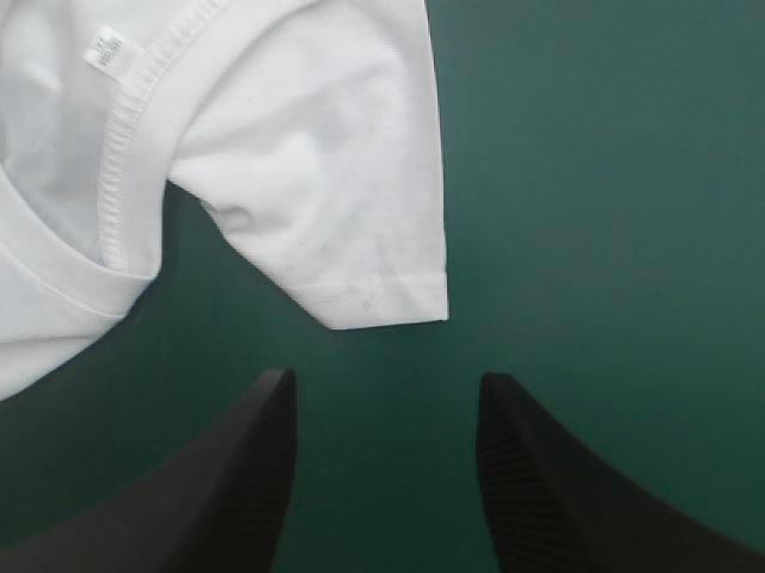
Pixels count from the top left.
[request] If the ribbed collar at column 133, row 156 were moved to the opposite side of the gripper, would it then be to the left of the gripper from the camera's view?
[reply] no
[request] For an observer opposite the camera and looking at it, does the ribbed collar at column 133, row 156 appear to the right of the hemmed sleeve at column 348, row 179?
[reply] yes
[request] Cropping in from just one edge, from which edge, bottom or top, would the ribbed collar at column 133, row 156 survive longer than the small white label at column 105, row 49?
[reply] top
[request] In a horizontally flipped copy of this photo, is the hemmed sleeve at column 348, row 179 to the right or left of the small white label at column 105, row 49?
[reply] left
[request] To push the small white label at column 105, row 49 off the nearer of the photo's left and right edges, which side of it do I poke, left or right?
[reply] right
